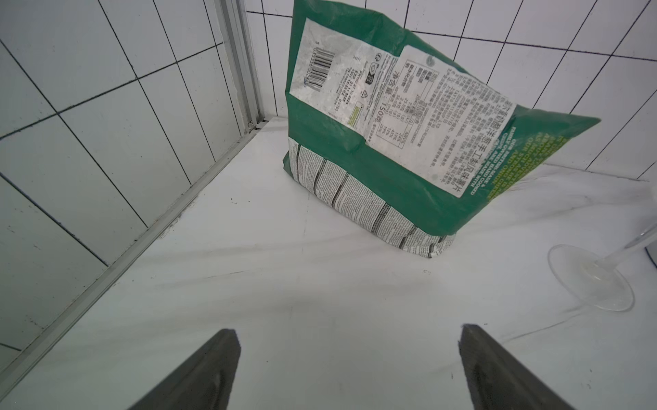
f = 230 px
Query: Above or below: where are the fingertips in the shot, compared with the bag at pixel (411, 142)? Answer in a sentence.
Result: The fingertips appear below the bag at pixel (411, 142) in the shot.
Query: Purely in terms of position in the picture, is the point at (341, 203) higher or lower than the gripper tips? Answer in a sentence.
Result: In the picture, the point at (341, 203) appears higher than the gripper tips.
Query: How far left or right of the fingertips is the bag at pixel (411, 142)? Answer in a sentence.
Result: With respect to the gripper tips, the lateral displacement of the bag is 5.7 centimetres to the right.
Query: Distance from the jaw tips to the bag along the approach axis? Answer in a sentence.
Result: Moving straight along its axis, the tool tip reaches the level of the bag after 12.0 centimetres.
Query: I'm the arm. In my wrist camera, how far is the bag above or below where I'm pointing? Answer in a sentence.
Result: In the wrist view, the vertical jog that puts the tool tip in line with the bag is 4.7 centimetres up.
